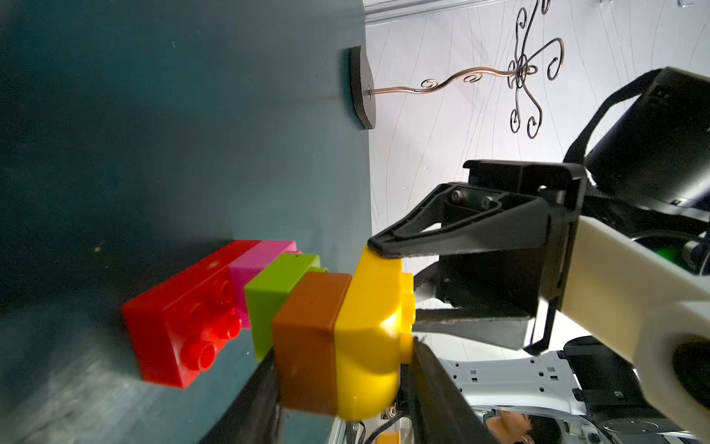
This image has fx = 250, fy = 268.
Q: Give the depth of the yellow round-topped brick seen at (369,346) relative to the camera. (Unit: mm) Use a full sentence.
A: As far as I can tell, the yellow round-topped brick seen at (369,346) is 68 mm from the camera.
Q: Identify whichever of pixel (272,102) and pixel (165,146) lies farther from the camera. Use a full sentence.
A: Checking pixel (272,102) against pixel (165,146), the farther from the camera turns out to be pixel (272,102).
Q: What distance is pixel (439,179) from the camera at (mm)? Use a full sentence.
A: Seen from the camera, pixel (439,179) lies at a depth of 667 mm.
